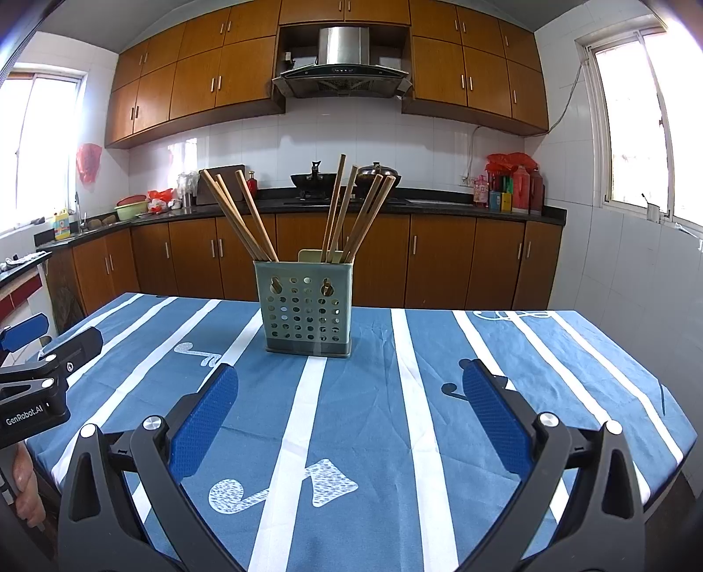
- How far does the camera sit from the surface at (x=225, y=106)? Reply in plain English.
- The surface at (x=225, y=106) lies at roughly 1.38 m from the camera.
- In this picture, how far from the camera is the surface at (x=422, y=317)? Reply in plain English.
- Along the camera's viewing axis, the surface at (x=422, y=317) is 0.51 m out.
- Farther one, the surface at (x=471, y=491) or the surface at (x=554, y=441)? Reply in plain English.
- Depth comparison of the surface at (x=471, y=491) and the surface at (x=554, y=441): the farther is the surface at (x=471, y=491).
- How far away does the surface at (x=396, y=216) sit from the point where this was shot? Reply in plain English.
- Along the camera's viewing axis, the surface at (x=396, y=216) is 1.47 m out.
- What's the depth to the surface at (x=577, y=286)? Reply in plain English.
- The surface at (x=577, y=286) lies at roughly 1.34 m from the camera.
